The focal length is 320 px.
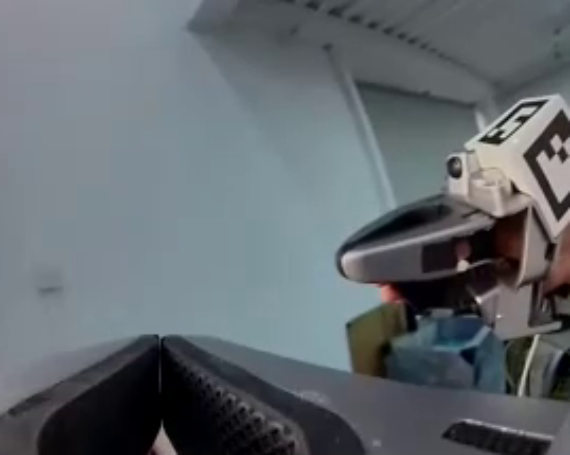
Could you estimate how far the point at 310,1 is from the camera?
191.1 centimetres

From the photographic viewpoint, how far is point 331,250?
1792 mm

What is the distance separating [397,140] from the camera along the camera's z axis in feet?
9.364

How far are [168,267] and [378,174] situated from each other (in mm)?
1547

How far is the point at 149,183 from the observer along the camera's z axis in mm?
1158

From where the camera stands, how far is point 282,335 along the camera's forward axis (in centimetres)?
149.1

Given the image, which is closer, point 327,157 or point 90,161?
point 90,161

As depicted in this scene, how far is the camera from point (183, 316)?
1179 millimetres

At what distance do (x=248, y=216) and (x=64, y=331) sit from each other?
89.6 centimetres

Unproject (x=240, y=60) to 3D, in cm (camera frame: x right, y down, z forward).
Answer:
(-19.2, -90.4, 161.4)

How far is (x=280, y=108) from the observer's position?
5.697ft

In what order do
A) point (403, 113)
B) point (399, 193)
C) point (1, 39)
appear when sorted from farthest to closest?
point (403, 113) > point (399, 193) > point (1, 39)

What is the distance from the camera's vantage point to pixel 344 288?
1814 millimetres

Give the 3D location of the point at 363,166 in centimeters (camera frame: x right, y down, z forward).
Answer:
(51.0, -38.1, 214.9)

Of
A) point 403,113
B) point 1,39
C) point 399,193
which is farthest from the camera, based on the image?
point 403,113

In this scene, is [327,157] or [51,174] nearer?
[51,174]

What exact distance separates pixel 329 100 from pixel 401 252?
1.984 m

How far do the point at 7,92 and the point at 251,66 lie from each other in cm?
125.9

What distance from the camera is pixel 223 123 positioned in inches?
57.20

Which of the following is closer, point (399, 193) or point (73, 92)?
point (73, 92)

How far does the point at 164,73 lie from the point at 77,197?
0.726 m

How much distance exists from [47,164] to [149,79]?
61.0 centimetres

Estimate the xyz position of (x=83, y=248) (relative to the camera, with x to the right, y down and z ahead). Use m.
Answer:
(-0.676, 0.093, 0.958)
